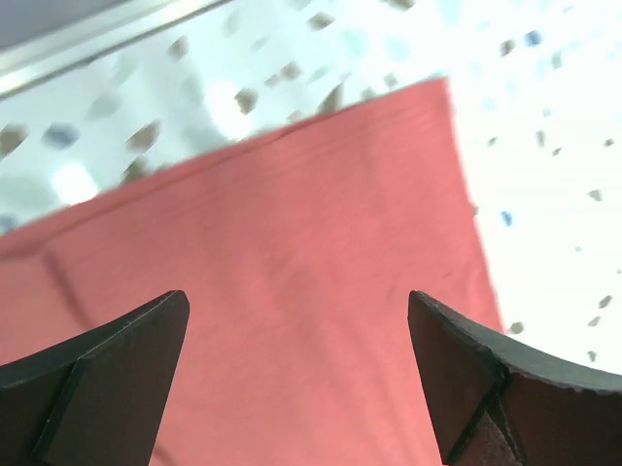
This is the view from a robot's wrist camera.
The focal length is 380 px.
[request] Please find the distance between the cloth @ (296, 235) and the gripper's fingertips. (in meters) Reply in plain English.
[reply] The Euclidean distance from the gripper fingertips to the cloth @ (296, 235) is 0.129 meters.
